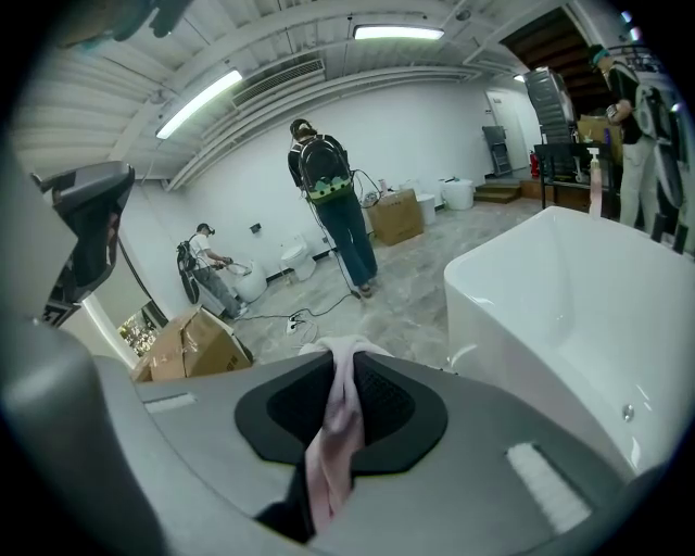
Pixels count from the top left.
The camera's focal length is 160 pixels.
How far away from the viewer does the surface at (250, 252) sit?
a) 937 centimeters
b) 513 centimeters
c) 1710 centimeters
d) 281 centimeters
d
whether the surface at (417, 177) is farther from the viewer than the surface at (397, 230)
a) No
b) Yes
b
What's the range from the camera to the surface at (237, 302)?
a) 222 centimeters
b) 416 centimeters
a
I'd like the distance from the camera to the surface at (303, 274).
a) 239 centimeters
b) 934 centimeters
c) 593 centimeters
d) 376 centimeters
a
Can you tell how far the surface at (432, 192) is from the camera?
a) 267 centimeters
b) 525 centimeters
a
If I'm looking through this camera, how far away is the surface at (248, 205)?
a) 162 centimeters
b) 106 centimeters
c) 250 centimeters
c
